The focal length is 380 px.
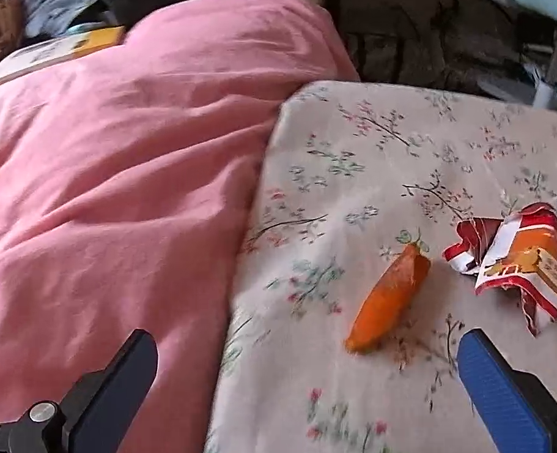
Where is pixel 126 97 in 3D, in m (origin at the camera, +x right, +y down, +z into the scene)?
(-0.115, -0.096, 0.257)

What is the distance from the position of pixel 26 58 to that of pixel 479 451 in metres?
0.679

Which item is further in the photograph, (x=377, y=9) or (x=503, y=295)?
(x=377, y=9)

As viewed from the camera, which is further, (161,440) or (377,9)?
(377,9)

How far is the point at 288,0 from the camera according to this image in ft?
1.486

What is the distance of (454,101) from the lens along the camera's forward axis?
0.323 metres

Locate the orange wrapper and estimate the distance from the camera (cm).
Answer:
[390, 299], 17.4 cm

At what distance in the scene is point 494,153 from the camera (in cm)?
27.5

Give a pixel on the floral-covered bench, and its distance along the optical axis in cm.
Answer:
(430, 442), 13.6 cm

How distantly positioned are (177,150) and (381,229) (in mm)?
140

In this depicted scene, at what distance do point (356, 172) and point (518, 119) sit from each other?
0.201m

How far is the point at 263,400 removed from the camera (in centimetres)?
15.5

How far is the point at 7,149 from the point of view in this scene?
241mm

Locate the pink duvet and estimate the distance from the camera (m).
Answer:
(32, 228), 0.184 m

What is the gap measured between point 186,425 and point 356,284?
0.112m

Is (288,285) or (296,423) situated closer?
(296,423)

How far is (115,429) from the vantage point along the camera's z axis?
0.267 ft

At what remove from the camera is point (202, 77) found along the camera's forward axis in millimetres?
291

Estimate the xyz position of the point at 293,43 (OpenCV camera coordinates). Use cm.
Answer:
(1.5, -21.3, 40.3)

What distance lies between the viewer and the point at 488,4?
1080 mm
